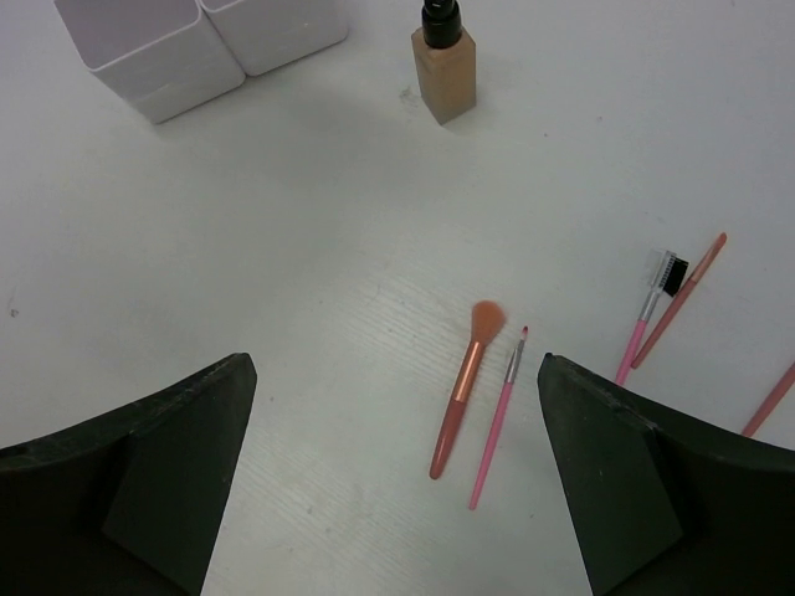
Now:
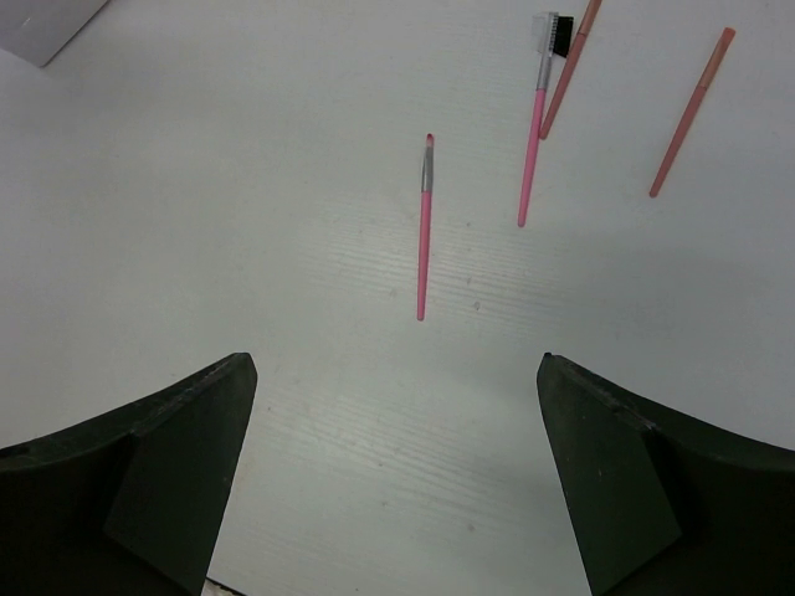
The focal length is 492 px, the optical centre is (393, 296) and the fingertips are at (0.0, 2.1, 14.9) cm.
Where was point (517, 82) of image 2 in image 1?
[621, 307]
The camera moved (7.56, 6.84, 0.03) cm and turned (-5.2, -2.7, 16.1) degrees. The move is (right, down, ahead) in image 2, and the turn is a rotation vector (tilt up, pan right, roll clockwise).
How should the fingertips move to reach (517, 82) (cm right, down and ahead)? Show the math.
In image 1: (621, 307)
Lens distortion: small
Without the rotation = (621, 307) rotated by (5.2, 2.7, -16.1) degrees = (639, 194)
Shift in x = 639 - 517 = 122 px
Pixels from centre = 639 - 393 = 246 px
Depth = (focal length * move right - pixels from centre * move ahead) / shift = (492 * 7.56 - 246 * 0.03) / 122 = (3719.52 - 7.38) / 122 = 3712.14 / 122 = 30.4 cm
Right of the camera ≈ 7.8 cm
Down from the camera ≈ -13.3 cm
Offset = (right, down, depth) - fingertips = (7.8, -13.3, 30.4) - (0.0, 2.1, 14.9) = (7.8, -15.4, 15.5) cm
Would the fingertips close on that exact spot? no
